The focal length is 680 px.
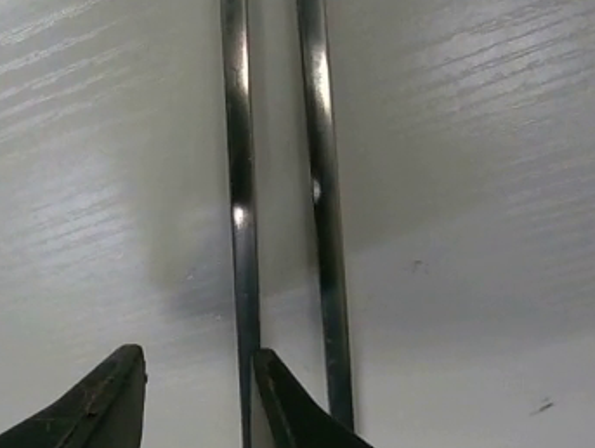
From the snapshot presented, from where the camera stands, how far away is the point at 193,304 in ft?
0.522

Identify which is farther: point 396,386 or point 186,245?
point 396,386

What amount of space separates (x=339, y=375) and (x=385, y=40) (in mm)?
83

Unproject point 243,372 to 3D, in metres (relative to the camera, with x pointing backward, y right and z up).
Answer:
(-0.171, -0.014, -0.038)

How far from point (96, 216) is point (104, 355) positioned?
4.1cm

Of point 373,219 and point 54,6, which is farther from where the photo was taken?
point 373,219

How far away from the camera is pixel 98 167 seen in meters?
0.138

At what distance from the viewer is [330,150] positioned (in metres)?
0.138

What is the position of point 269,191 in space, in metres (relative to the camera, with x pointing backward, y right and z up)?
(-0.144, -0.006, 0.007)

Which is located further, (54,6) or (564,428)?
(564,428)

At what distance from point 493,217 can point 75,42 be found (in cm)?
9.2

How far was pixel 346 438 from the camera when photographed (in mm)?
93

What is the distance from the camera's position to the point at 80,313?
15.9 cm

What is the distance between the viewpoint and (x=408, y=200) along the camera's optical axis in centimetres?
14.7

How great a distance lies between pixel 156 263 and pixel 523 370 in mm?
96

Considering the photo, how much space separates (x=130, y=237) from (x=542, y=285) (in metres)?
0.094

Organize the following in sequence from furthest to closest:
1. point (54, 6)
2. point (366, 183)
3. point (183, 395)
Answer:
point (183, 395)
point (366, 183)
point (54, 6)

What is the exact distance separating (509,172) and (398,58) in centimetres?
3.5

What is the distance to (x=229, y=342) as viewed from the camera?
0.546 feet

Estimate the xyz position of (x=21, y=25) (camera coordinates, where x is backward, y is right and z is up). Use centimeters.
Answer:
(-12.2, -5.0, 3.6)

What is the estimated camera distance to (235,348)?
0.167 m

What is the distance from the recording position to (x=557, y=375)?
17.8cm

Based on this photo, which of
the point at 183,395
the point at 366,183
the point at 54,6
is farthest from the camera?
the point at 183,395
